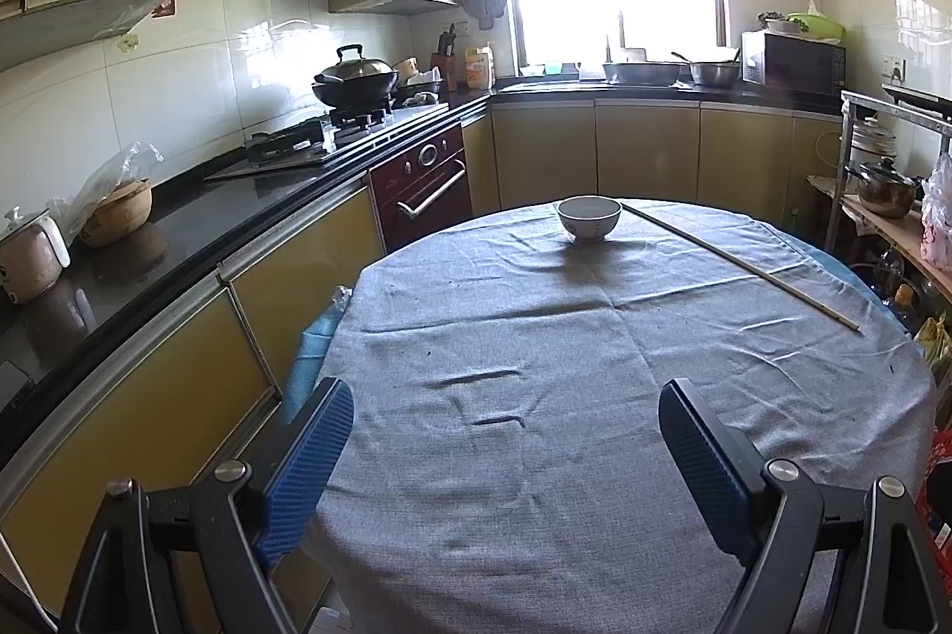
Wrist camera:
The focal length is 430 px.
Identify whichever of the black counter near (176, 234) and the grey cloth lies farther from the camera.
I think the black counter.
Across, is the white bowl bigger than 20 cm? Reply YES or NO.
NO.
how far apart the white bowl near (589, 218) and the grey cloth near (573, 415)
Around 37.7 cm, point to point.
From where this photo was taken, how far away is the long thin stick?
The depth is 62.0 cm.
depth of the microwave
137.6 cm, roughly.
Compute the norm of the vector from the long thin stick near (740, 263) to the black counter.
Approximately 92.4 cm.
